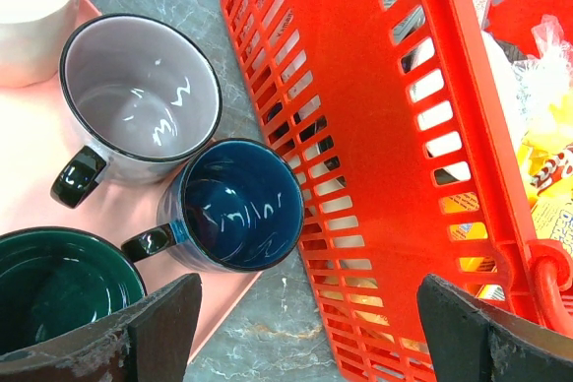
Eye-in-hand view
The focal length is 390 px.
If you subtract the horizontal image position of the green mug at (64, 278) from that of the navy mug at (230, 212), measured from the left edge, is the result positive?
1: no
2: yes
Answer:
2: yes
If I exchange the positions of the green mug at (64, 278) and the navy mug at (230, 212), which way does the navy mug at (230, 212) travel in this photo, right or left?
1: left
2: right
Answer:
1: left
